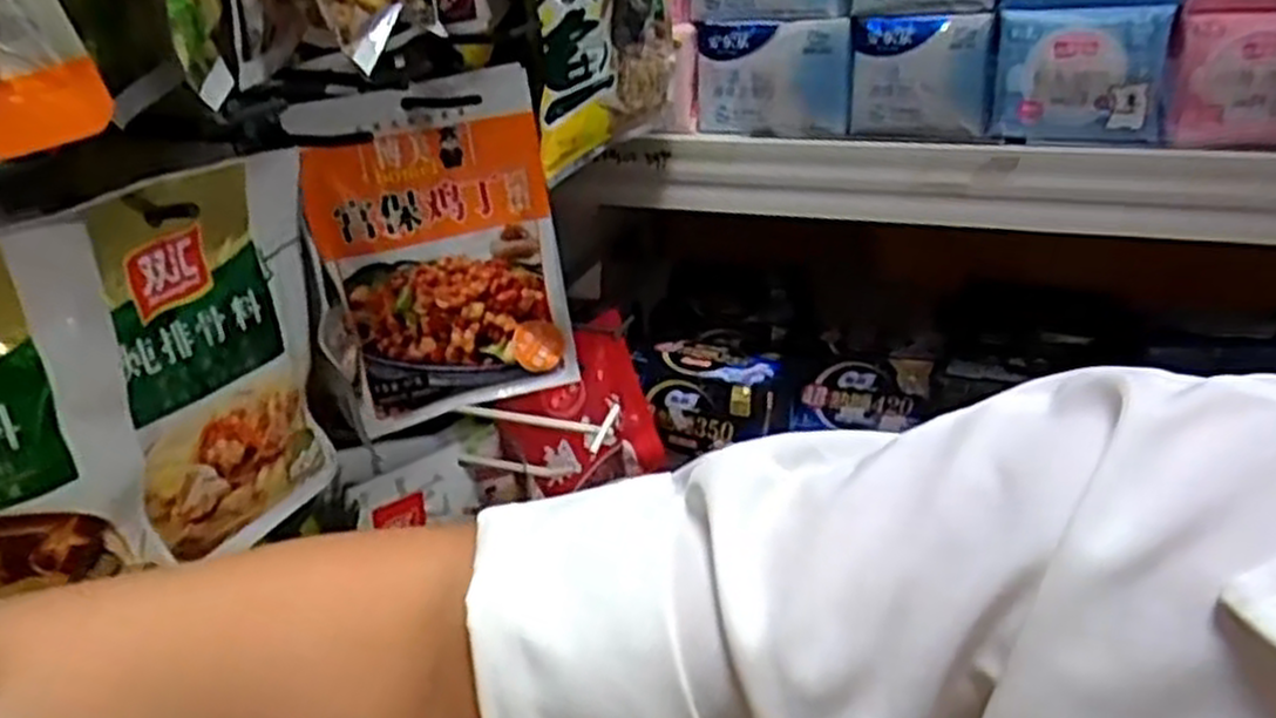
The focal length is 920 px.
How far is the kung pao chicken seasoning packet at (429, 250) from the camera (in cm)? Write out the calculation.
Opposite edges: (373, 91), (434, 418)
True span ≈ 20.4 cm
Span in pixels = sqrt((434 - 373)^2 + (418 - 91)^2) = 333 px
Distance = focal length * true span / span in pixels = 920 * 20.4 / 333 = 56.4 cm
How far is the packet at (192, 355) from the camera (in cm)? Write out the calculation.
Opposite edges: (181, 172), (261, 538)
True span ≈ 15.8 cm
Span in pixels = sqrt((261 - 181)^2 + (538 - 172)^2) = 375 px
Distance = focal length * true span / span in pixels = 920 * 15.8 / 375 = 38.8 cm
